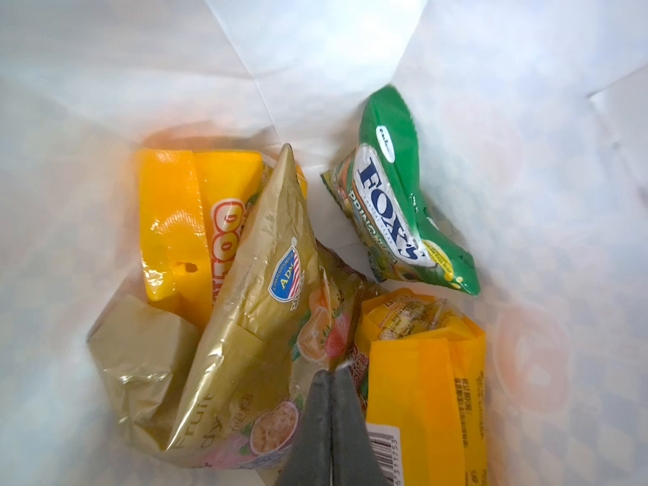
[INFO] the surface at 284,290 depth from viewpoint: 17cm
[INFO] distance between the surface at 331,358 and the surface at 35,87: 21cm
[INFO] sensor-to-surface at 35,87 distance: 9cm
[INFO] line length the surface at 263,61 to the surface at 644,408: 19cm
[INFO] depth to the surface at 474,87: 11cm
